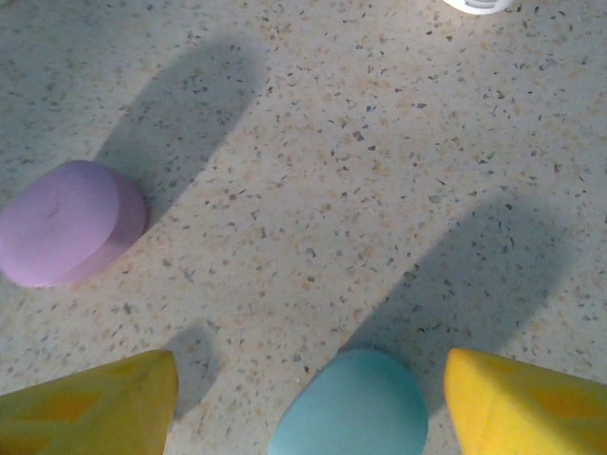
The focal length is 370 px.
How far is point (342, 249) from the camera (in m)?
0.15
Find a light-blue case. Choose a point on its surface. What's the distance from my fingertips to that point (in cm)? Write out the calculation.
Where the fingertips would meet: pixel (310, 369), depth ≈ 9.3 cm
Light-blue case: pixel (348, 407), depth ≈ 11.8 cm
Ahead = object depth − fingertip depth = 11.8 − 9.3 = 2.5 cm
Right of the fingertips ≈ 1.3 cm
Down from the fingertips ≈ 2.1 cm
Straight-line distance = √(ahead² + right² + down²) = √(2.5² + 1.3² + 2.1²) = 3.5 cm
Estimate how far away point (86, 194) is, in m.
0.14
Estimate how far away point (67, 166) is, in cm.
14.5
